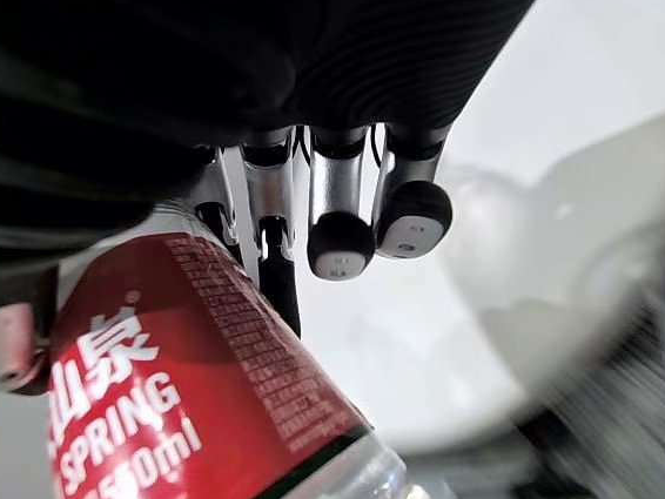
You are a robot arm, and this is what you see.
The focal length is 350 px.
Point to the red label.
x=203, y=368
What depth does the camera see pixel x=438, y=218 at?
~4.2in
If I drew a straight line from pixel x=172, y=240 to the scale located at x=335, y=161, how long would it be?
scale not visible
